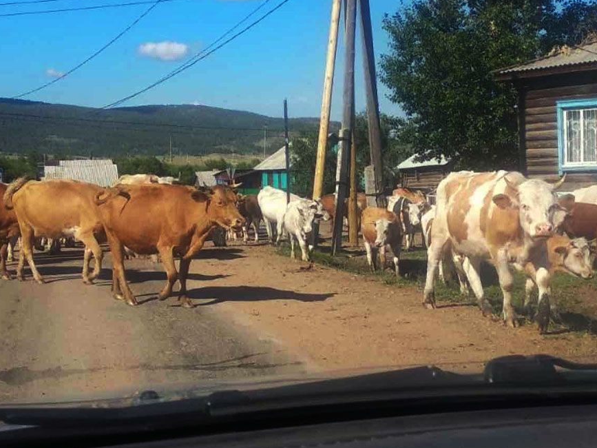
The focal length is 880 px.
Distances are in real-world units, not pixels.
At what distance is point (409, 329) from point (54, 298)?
20.2 ft

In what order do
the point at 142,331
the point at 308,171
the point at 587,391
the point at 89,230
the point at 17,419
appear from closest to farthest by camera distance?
the point at 17,419 → the point at 587,391 → the point at 142,331 → the point at 89,230 → the point at 308,171

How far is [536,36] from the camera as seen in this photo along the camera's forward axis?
3368 centimetres

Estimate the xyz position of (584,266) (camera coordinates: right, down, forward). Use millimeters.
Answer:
(3730, 551, 11263)

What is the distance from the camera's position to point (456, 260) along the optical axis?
44.9ft

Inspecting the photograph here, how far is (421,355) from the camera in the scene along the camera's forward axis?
29.5 ft

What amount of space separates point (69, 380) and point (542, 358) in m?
5.39

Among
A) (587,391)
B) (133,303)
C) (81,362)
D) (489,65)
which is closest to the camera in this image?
(587,391)

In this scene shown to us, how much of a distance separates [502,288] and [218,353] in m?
3.70

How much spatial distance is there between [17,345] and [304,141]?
186 ft

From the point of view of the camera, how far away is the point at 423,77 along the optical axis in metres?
33.6

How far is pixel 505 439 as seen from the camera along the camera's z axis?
289cm

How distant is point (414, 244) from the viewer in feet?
85.8

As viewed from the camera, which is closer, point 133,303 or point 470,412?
point 470,412

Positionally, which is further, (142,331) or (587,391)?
(142,331)

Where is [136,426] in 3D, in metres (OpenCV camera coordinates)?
(-0.54, 0.67, 2.93)

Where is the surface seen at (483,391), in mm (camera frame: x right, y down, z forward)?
(717, 650, 3363)

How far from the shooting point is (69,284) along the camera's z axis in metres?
15.6

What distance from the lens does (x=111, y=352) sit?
9.30 meters

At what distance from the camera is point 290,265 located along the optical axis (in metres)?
19.0

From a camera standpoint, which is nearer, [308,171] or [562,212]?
[562,212]

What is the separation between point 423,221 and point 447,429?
15286mm

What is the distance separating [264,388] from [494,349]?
6121 millimetres
